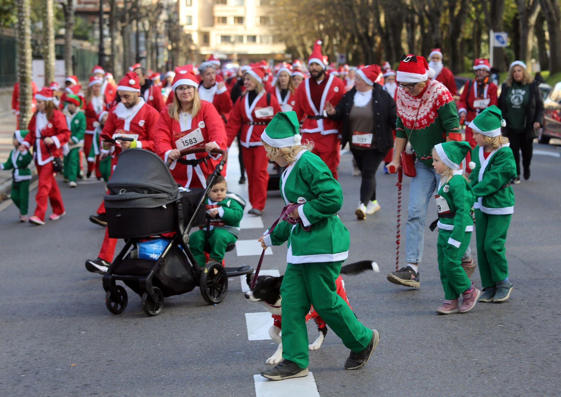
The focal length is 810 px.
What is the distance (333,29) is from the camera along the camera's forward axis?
78.4 meters

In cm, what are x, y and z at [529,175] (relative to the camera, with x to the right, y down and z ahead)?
(426, -40, 1390)

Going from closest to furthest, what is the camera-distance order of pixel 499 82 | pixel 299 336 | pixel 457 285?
1. pixel 299 336
2. pixel 457 285
3. pixel 499 82

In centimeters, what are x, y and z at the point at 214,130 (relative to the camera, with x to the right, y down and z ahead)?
(-61, -63, 745)

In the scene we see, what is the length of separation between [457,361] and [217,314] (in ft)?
6.86

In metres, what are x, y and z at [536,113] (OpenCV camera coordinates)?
(4.12, -1.36, 13.07)

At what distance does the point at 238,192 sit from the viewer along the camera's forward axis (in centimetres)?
1343

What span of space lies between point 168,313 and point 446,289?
7.23 feet

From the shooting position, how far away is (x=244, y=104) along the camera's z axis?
11.6 meters

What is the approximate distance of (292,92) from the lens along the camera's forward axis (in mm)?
13734

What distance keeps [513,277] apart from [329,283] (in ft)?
10.1

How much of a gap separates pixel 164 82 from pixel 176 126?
1714 centimetres

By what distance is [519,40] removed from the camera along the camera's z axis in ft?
163

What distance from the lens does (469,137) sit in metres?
13.4

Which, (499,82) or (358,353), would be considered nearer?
(358,353)

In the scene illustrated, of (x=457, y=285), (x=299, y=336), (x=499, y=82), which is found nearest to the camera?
(x=299, y=336)

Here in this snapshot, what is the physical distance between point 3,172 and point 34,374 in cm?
1202

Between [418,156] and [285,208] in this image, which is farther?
[418,156]

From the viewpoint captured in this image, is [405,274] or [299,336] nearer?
[299,336]

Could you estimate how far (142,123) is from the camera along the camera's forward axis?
8359mm

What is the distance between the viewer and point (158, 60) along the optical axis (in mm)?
70000

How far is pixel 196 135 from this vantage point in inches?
295

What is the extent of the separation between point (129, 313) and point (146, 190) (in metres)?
1.07
